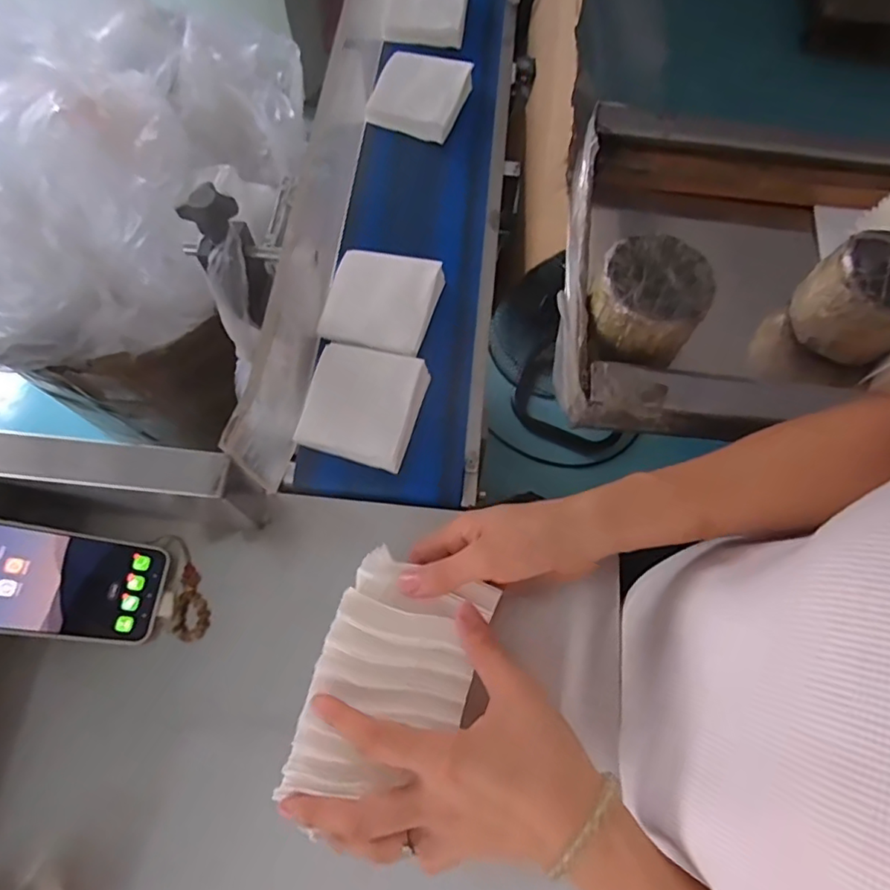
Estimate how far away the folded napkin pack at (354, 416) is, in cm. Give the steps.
Edges: (379, 351), (345, 459)
Physical size: about 9.9 cm
Size in pixels = sqrt((379 - 345)^2 + (459 - 351)^2) = 113 px
Focal length: about 580 px
Depth = focal length * physical size / size in pixels = 580 * 9.9 / 113 = 50.8 cm
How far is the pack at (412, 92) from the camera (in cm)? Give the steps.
Edges: (378, 78), (463, 106)
Physical size: about 9.9 cm
Size in pixels = sqrt((463 - 378)^2 + (106 - 78)^2) = 89 px
Depth = focal length * physical size / size in pixels = 580 * 9.9 / 89 = 64.5 cm
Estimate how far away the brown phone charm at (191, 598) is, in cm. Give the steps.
Edges: (192, 563), (182, 641)
Physical size: about 6.2 cm
Size in pixels = sqrt((192 - 182)^2 + (641 - 563)^2) = 79 px
Depth = focal length * physical size / size in pixels = 580 * 6.2 / 79 = 45.5 cm
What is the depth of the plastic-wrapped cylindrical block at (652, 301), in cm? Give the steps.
Edges: (652, 234), (652, 367)
Physical size: about 10.6 cm
Size in pixels = 367 - 234 = 133 px
Depth = focal length * physical size / size in pixels = 580 * 10.6 / 133 = 46.2 cm
